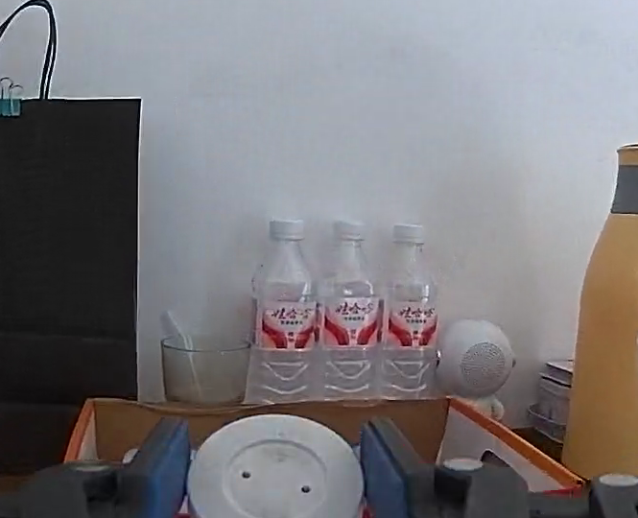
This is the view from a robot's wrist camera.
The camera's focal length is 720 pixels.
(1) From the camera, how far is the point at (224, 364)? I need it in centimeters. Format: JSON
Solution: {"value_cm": 67.2}
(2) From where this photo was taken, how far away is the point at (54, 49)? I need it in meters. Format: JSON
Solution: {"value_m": 0.662}
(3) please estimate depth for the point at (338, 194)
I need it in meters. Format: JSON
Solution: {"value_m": 0.743}
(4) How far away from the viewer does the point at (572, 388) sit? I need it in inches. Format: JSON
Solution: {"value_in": 26.4}
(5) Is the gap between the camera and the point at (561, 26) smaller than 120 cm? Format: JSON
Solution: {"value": true}
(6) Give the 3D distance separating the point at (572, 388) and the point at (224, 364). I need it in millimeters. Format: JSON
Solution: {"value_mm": 342}
